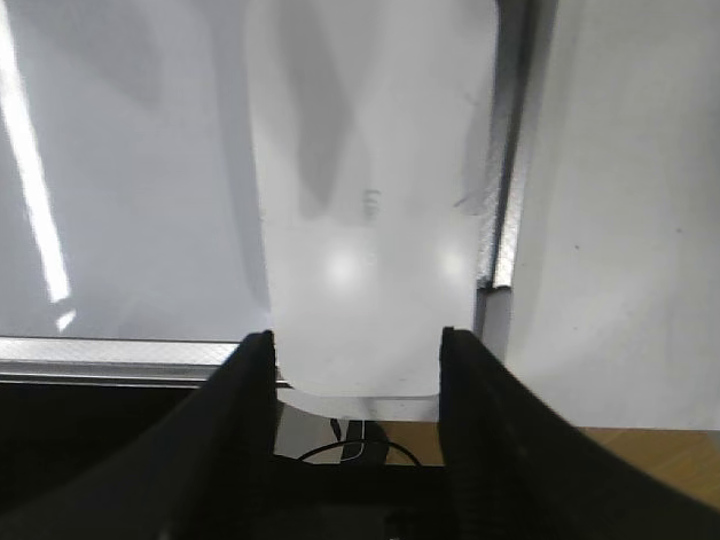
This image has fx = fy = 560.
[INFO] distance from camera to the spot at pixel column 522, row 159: 17.5 centimetres
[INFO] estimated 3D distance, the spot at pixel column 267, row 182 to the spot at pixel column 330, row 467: 18.0 centimetres
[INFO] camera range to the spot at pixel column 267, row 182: 14.8 centimetres
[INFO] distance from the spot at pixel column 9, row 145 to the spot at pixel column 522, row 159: 16.3 centimetres
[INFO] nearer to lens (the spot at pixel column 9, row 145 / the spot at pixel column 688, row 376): the spot at pixel column 9, row 145
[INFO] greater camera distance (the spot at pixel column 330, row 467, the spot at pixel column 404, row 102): the spot at pixel column 330, row 467
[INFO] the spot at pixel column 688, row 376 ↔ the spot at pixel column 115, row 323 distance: 22.1 centimetres
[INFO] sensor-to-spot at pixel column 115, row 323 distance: 21.0 centimetres
